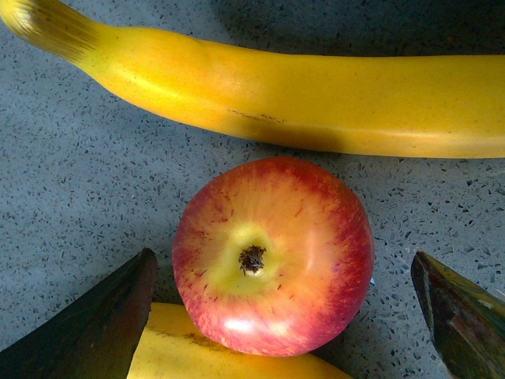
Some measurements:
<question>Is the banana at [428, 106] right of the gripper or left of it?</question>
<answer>right</answer>
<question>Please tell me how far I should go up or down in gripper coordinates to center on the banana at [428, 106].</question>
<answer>up: 4.2 centimeters</answer>
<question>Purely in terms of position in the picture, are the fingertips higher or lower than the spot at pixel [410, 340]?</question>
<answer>higher</answer>
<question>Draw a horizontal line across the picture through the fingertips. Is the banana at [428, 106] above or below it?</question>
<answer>above</answer>
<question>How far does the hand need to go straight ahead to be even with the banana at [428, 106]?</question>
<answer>around 3.1 centimeters</answer>
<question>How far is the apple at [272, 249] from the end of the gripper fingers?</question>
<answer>around 1.4 centimeters</answer>
